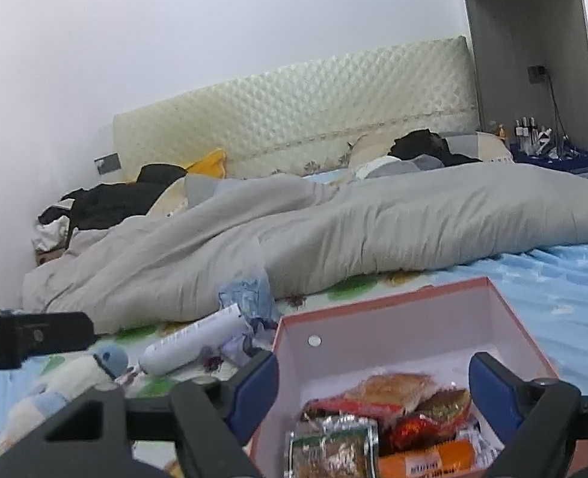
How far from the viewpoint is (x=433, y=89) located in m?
1.95

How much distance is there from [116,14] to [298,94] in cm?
112.2

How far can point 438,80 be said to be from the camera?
1.94 meters

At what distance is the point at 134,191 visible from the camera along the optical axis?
5.730ft

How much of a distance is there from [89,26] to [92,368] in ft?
6.92

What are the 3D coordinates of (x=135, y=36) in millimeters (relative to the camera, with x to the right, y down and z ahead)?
(-867, -1045, 2071)

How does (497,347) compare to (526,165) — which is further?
(526,165)

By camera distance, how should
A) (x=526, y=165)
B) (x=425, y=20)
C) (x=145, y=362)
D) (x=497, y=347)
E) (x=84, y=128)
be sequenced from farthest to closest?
(x=84, y=128)
(x=425, y=20)
(x=526, y=165)
(x=145, y=362)
(x=497, y=347)

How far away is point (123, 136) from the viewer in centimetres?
215.7

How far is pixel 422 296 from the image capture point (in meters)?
0.60

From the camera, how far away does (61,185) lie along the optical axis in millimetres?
2334

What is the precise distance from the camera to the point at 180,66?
6.908 ft

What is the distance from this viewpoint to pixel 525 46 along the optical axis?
1.83 meters

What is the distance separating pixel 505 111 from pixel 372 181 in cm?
117.4

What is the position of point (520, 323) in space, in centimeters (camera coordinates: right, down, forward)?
(25.2, 9.6, 44.9)

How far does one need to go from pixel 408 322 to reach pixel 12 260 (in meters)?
1.93

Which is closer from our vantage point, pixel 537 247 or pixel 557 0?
pixel 537 247

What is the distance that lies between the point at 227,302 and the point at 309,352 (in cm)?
27.9

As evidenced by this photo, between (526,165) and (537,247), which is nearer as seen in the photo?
(537,247)

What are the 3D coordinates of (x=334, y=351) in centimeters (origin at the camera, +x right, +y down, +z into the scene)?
(5.7, 16.5, 63.7)

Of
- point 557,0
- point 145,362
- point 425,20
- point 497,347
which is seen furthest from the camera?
point 425,20

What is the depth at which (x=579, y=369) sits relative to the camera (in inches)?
19.16

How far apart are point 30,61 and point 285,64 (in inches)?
59.16
